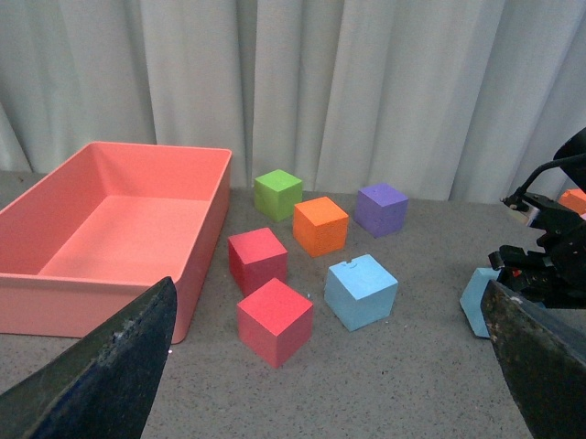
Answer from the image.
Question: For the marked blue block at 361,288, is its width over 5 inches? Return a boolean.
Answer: False

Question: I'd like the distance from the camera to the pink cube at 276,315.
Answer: 14.8 inches.

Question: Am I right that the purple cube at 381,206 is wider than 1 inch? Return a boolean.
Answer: True

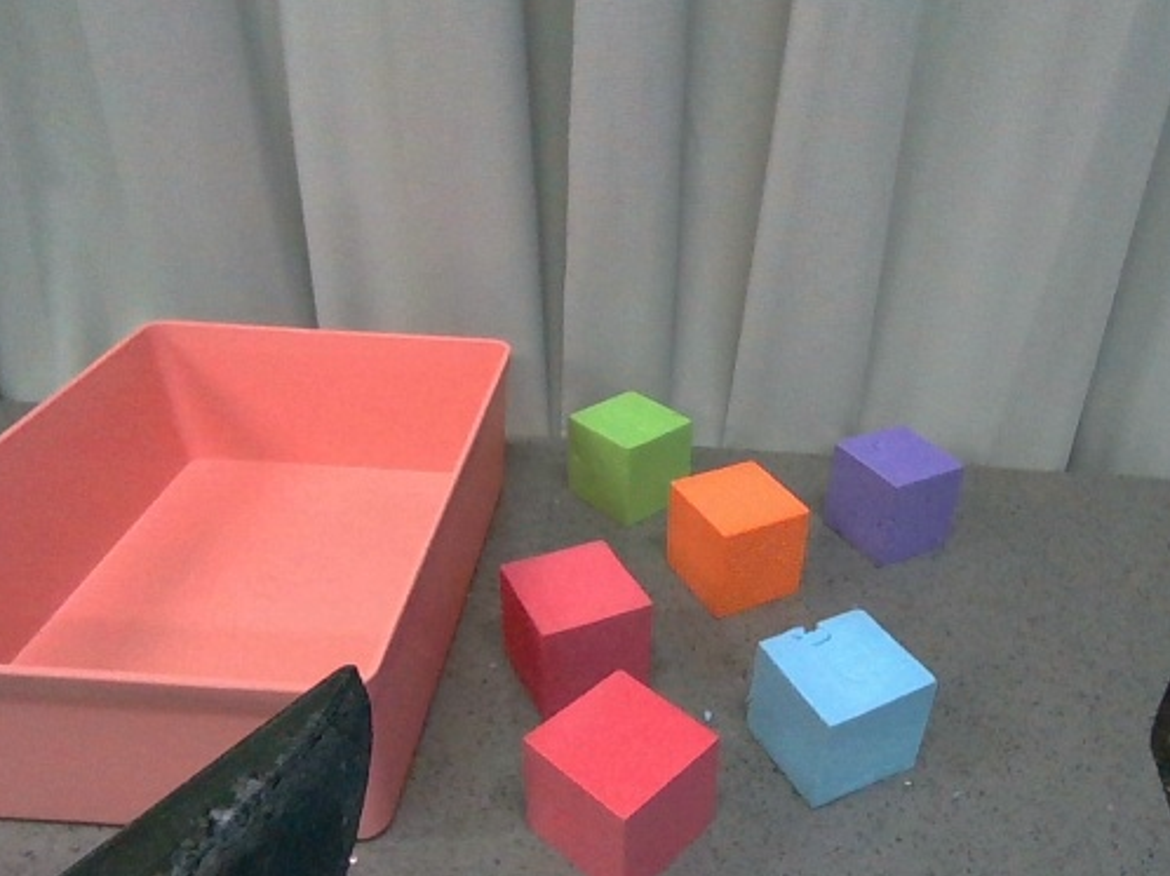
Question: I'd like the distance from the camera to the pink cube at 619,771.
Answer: 14.8 inches.

